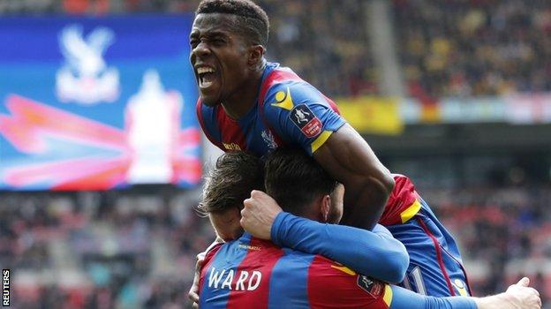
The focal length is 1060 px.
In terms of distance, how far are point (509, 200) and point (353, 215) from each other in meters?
22.1

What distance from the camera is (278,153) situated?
12.6 ft

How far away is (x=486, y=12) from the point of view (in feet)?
95.0

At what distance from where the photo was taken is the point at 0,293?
59.3 feet

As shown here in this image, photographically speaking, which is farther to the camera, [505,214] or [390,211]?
[505,214]

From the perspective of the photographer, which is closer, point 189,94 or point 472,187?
point 189,94

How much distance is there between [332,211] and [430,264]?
2.45 ft

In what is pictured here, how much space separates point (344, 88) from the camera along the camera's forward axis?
26.3 metres

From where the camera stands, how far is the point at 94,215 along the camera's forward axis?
2377 cm

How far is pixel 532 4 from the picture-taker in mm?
28906

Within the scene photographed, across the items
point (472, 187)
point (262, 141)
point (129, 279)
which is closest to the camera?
point (262, 141)

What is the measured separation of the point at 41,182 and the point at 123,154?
193 cm

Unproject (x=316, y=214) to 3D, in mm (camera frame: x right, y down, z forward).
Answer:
(146, 211, 3760)

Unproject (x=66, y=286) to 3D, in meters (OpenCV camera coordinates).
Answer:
(-3.99, 2.52, 20.23)

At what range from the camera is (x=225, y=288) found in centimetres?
370

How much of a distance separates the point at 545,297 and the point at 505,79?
8.27 m

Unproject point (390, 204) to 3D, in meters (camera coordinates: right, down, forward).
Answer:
(0.49, 0.21, 4.51)

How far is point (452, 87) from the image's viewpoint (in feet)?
86.1

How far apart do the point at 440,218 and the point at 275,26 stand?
728 cm

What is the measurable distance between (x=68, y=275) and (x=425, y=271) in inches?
686

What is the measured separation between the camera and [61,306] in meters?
19.2

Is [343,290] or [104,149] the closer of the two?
[343,290]

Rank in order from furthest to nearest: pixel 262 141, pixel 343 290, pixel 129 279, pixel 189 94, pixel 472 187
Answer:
pixel 472 187
pixel 189 94
pixel 129 279
pixel 262 141
pixel 343 290
